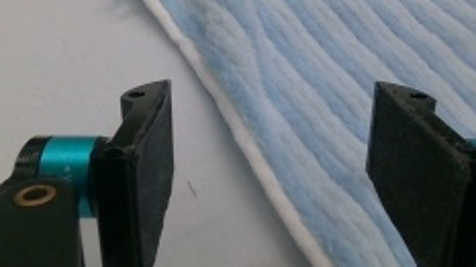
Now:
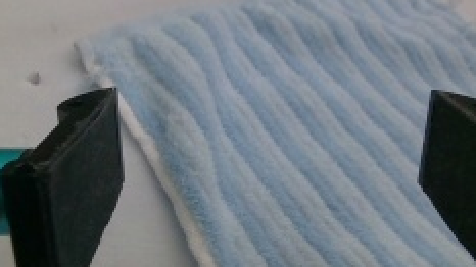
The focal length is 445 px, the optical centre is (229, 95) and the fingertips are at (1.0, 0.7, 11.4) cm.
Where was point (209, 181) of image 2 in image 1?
[253, 78]
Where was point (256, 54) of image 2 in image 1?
out of view
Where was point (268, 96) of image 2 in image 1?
[311, 1]
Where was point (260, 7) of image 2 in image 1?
out of view
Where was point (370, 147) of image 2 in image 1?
[421, 50]
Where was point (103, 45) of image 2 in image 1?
out of view
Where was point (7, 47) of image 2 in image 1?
out of view
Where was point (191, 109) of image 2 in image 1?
[230, 8]
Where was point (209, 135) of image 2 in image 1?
[251, 34]
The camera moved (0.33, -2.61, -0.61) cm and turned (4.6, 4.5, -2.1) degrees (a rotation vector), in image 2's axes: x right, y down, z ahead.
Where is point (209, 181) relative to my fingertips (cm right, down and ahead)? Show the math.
Same point in image 1: (253, 78)
Lens distortion: small
Without the rotation = (253, 78) rotated by (-4.6, -4.5, 2.1) degrees = (218, 114)
Shift in y = 114 - 181 = -67 px
Pixels from centre = 114 - 95 = 19 px
Depth = (focal length · move down - pixels from centre · move ahead) / shift = (445 · (-2.61) - 19 · (-0.61)) / (-67) = (-1161.45 - (-11.59)) / (-67) = -1149.86 / (-67) = 17.2 cm
Right of the camera = (x - centre x) · depth / focal length = (209 - 229) · 17.2 / 445 = -0.8 cm
Down from the camera = (y - centre y) · depth / focal length = (181 - 95) · 17.2 / 445 = 3.3 cm
Offset = (right, down, depth) - fingertips = (-0.8, 3.3, 17.2) - (1.0, 0.7, 11.4) = (-1.8, 2.6, 5.8) cm
Would the fingertips close on that exact spot? no
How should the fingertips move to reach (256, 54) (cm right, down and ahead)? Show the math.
Same point in image 1: out of view, so can't triangulate
Estimated depth ≈ 23.6 cm
Right of the camera = (x - centre x) · depth / focal length = (256 - 229) · 23.6 / 445 = 1.4 cm
Down from the camera = (y - centre y) · depth / focal length = (54 - 95) · 23.6 / 445 = -2.2 cm
Offset = (right, down, depth) - fingertips = (1.4, -2.2, 23.6) - (1.0, 0.7, 11.4) = (0.4, -2.9, 12.2) cm
Would the fingertips close on that exact spot? no
